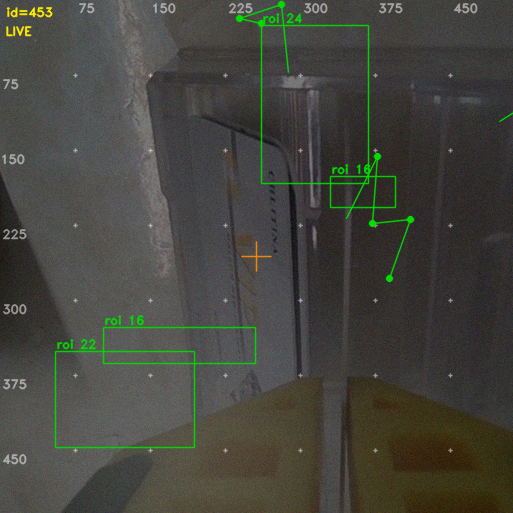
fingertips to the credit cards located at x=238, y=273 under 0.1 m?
Yep

